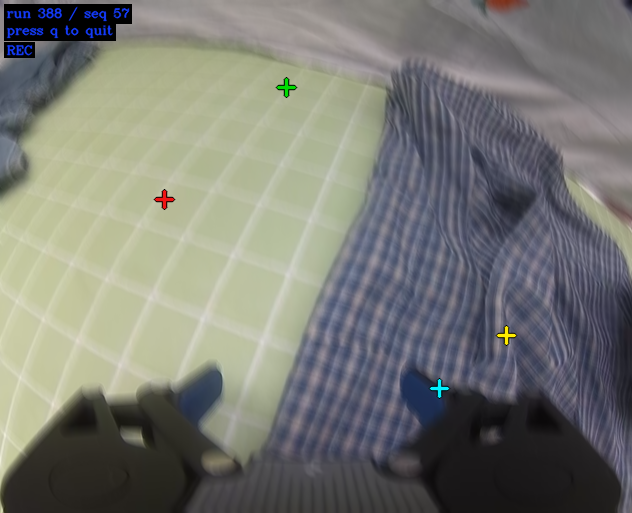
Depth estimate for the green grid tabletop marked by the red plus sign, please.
220 millimetres.

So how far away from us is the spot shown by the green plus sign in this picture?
317 millimetres.

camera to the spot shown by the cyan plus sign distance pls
103 millimetres.

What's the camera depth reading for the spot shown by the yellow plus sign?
157 millimetres.

